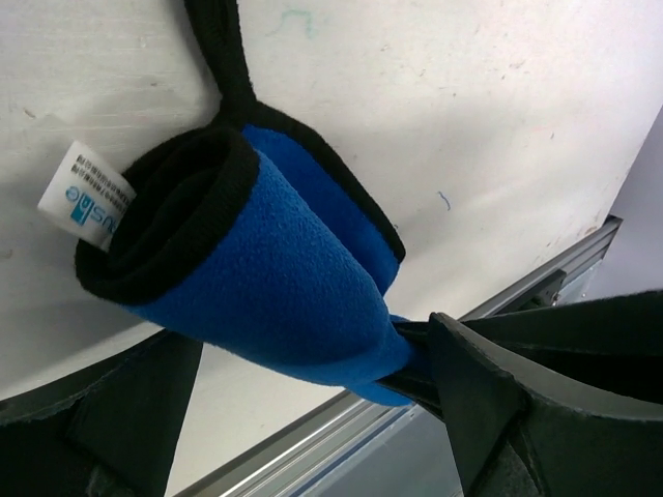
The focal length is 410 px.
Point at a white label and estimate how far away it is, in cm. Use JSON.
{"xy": [86, 199], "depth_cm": 11.2}
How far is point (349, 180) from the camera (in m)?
0.17
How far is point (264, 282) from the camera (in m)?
0.10
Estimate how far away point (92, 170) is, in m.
0.11
